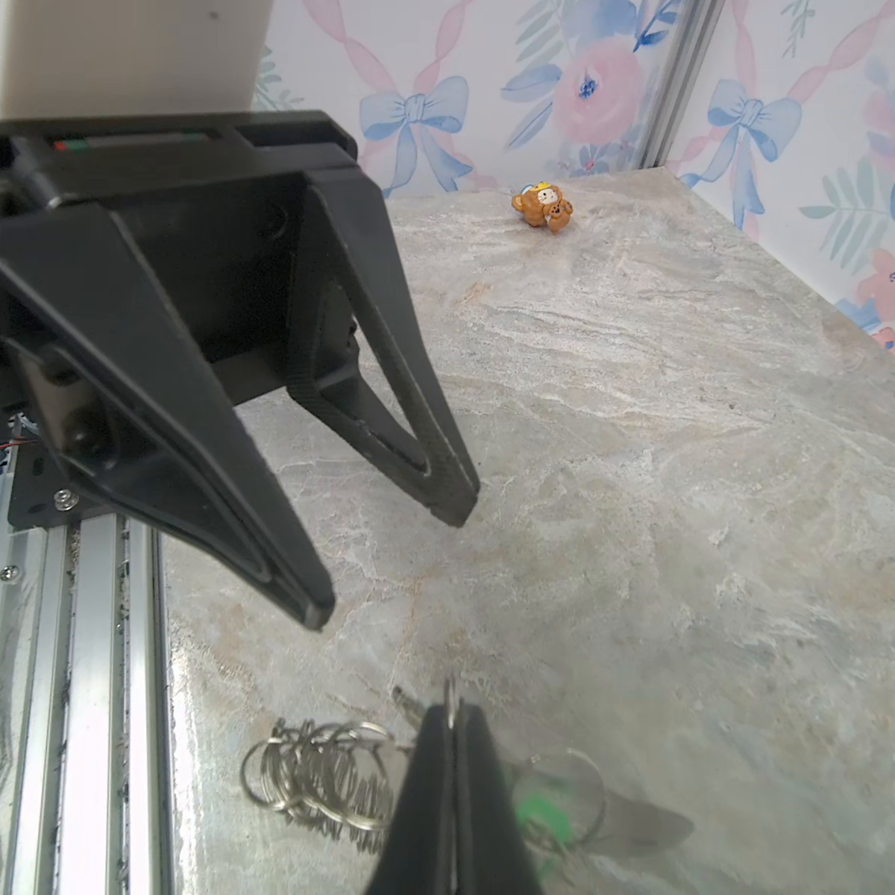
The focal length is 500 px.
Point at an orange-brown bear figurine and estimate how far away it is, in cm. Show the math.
Pixel: (543, 203)
Edges: (527, 187), (563, 227)
Span in pixels = sqrt((563 - 527)^2 + (227 - 187)^2) = 54 px
Actual span: about 6.3 cm
Depth = focal length * actual span / span in pixels = 500 * 6.3 / 54 = 58.3 cm
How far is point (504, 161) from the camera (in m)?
0.73
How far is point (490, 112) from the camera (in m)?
0.67
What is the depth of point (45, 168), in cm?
9.4
